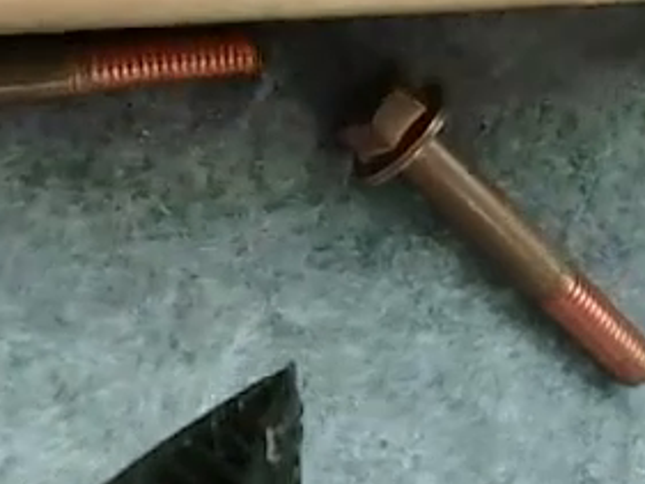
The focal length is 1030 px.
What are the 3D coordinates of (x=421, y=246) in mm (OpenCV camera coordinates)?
(17, 1, 182)

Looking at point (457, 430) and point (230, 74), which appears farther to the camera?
point (457, 430)

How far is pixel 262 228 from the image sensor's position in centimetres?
17.6

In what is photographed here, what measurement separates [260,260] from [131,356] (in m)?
0.027

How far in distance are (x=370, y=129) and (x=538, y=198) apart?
0.035m

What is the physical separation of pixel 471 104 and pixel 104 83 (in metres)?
0.063

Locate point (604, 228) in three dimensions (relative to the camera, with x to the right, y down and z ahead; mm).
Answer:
(52, -3, 189)

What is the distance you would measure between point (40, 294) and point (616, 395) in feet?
0.349

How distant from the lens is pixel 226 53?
16.5cm

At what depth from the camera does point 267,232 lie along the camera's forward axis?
176 mm

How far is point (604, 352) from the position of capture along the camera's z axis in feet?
0.616

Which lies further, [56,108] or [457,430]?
[457,430]

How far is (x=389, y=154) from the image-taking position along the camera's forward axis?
0.172m

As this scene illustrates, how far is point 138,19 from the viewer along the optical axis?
0.382 feet

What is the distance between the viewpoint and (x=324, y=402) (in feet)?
0.598

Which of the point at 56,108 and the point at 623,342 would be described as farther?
the point at 623,342

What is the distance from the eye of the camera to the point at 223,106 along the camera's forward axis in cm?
17.2

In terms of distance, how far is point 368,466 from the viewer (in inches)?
7.31

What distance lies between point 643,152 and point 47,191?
0.106 metres

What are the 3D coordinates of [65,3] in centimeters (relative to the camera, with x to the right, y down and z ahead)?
(-2.8, -2.6, 11.3)

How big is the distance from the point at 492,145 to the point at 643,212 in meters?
0.032
